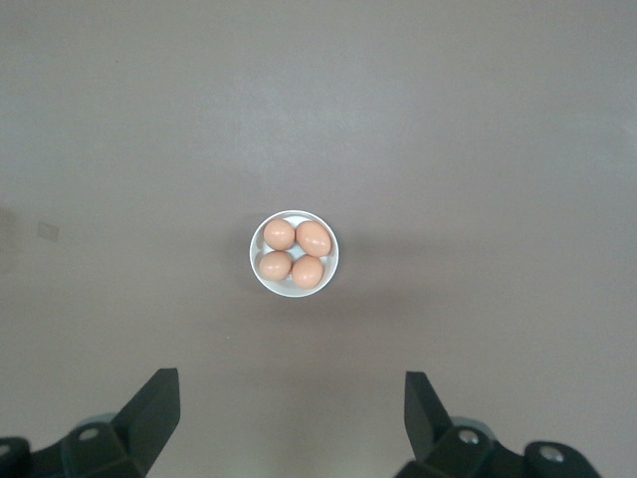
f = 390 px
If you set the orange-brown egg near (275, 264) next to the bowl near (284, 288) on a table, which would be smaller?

the orange-brown egg

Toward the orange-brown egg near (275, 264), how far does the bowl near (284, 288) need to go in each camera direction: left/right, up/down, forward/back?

11 mm left / 34 mm up / 13 mm back

